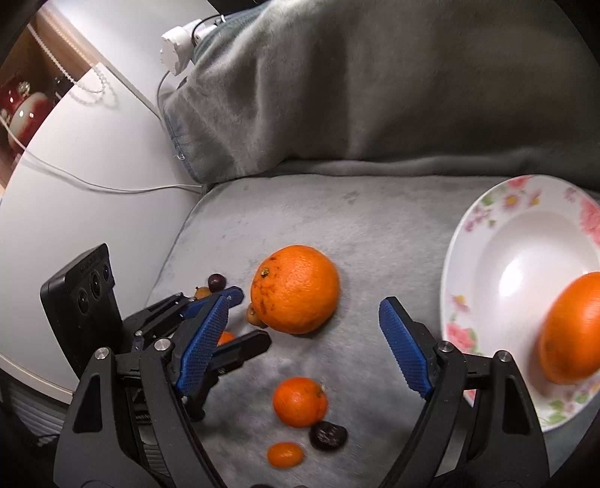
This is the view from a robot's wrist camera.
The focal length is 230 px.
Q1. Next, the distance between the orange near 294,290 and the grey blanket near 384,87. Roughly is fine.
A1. About 7 inches.

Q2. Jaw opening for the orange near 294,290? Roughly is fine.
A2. About 3 inches.

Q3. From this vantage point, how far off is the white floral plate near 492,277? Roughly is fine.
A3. About 5 inches.

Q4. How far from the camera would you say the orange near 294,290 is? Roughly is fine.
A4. About 6 inches.

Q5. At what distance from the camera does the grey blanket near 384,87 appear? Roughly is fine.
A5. About 6 inches.

